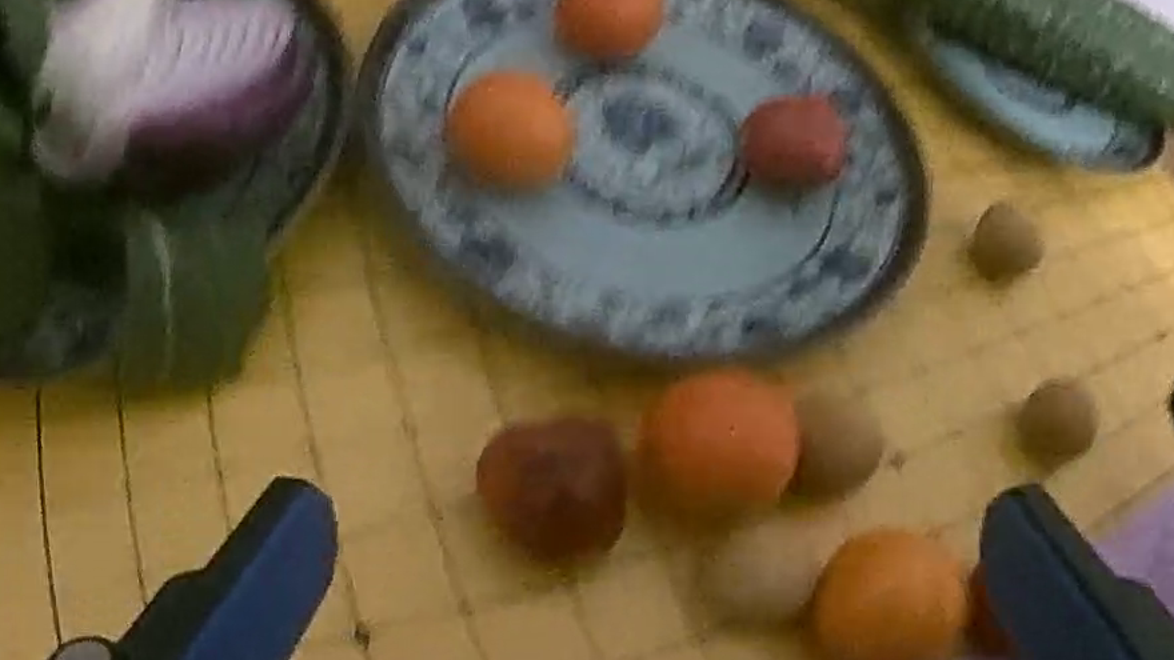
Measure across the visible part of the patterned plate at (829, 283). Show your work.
Physical size ≈ 17.4 cm
Edge pixels: (360, 77), (923, 227)
Apparent size = √((923 - 360)² + (227 - 77)²) = 583 px
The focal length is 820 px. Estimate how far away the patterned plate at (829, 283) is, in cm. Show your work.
Distance from the camera = focal length × physical size / apparent size = 820 × 17.4 / 583 = 24.5 cm
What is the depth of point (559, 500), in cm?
15.9
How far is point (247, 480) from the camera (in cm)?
16.7
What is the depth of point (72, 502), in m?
0.150
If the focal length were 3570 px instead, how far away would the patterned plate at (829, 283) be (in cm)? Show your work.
Distance from the camera = focal length × physical size / apparent size = 3570 × 17.4 / 583 = 106.5 cm
